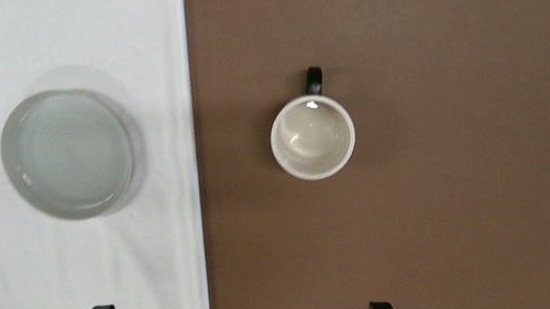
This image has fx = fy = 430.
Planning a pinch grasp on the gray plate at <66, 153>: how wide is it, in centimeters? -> 19.0 cm.
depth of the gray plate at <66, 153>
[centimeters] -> 59.4 cm.
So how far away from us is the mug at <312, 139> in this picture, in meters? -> 0.567 m.
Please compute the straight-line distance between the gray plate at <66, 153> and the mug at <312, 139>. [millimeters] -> 344 mm.
